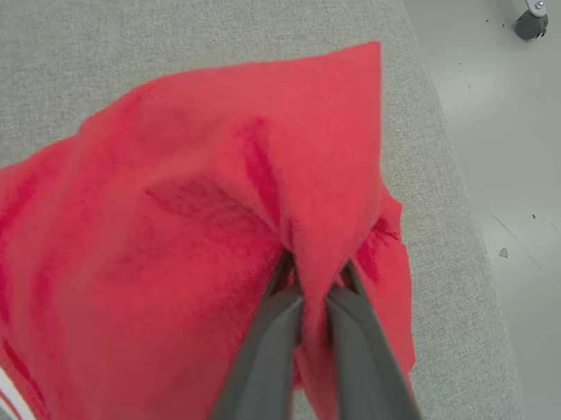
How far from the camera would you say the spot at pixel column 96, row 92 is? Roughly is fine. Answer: 22 centimeters
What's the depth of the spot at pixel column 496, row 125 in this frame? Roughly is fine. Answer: 54 centimeters
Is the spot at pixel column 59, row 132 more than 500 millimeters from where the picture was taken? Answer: no
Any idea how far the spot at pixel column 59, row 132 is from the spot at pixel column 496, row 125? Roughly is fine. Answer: 59 centimeters
